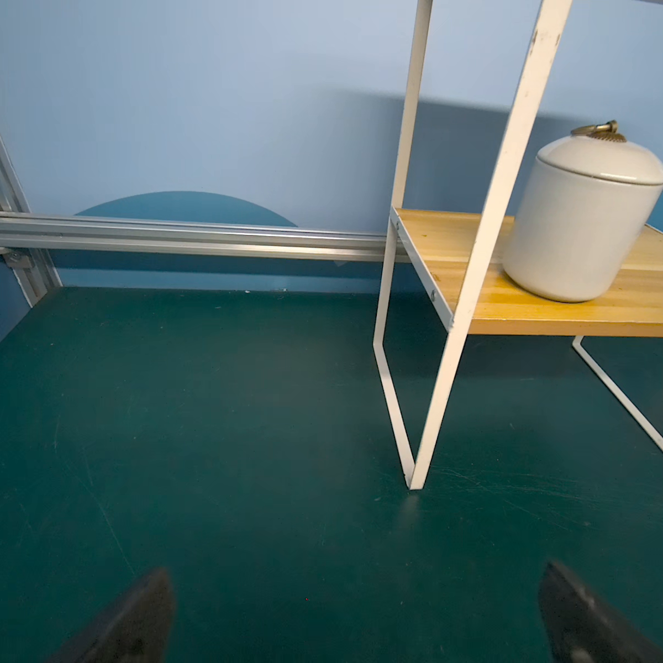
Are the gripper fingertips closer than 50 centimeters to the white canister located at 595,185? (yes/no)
Yes
